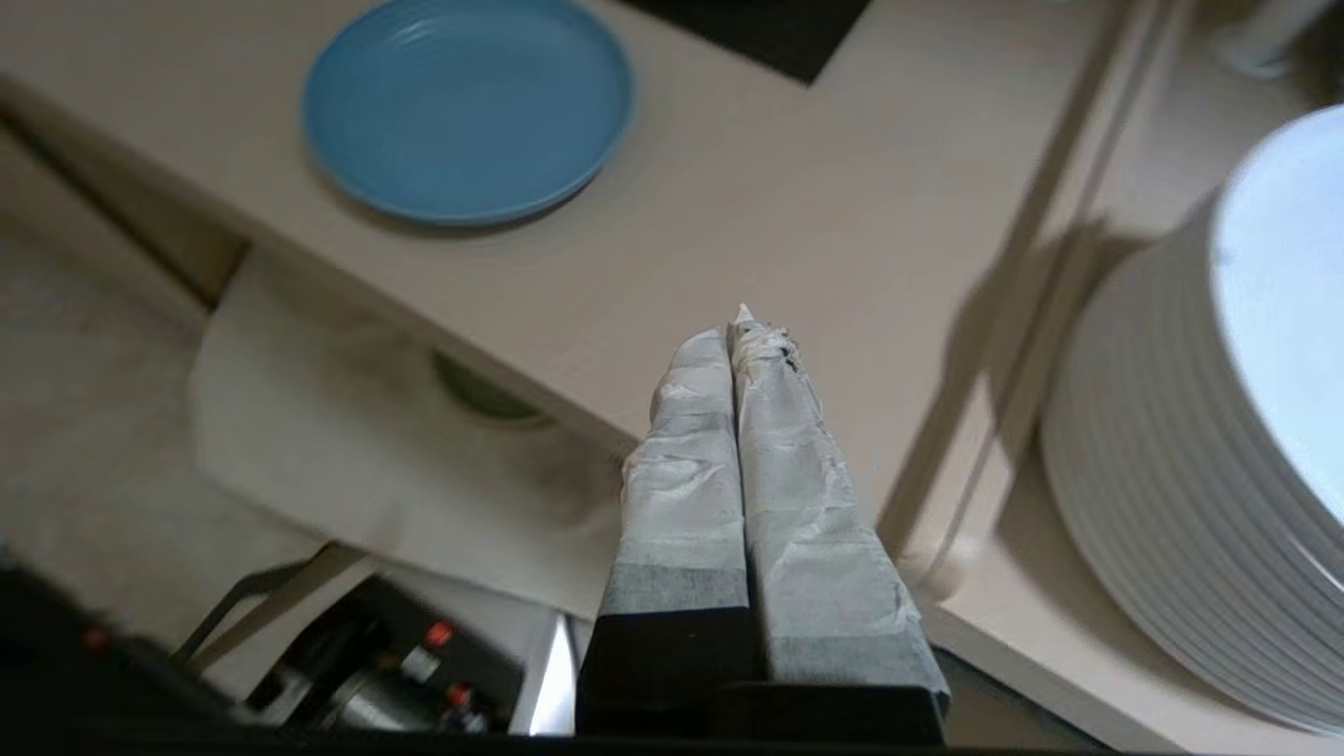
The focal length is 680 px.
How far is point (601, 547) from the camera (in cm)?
76.1
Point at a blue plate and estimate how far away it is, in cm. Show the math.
Pixel: (468, 92)
Endpoints: (302, 112), (630, 112)
Size in the image = 630 - 302 = 328 px
Real size ~ 18.6 cm
Distance from the camera = focal length * real size / size in the image = 680 * 18.6 / 328 = 38.6 cm
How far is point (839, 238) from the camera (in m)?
0.379
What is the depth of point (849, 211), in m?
0.386
